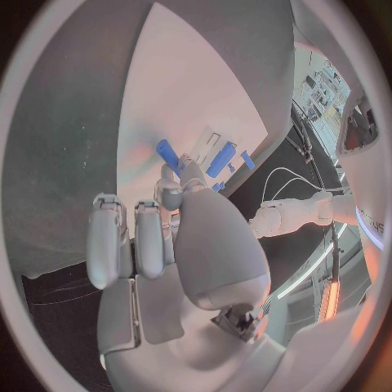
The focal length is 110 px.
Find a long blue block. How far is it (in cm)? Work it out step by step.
Location: (220, 159)
Endpoints: (209, 174), (234, 144)
Size in pixels = √((234 − 209)² + (174 − 144)²) = 39 px
Actual size ≈ 6.4 cm
Depth = focal length × actual size ÷ size in pixels = 110 × 6.4 ÷ 39 = 18.1 cm
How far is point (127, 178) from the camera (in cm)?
13.0
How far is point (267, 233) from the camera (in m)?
0.335
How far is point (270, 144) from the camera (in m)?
0.405
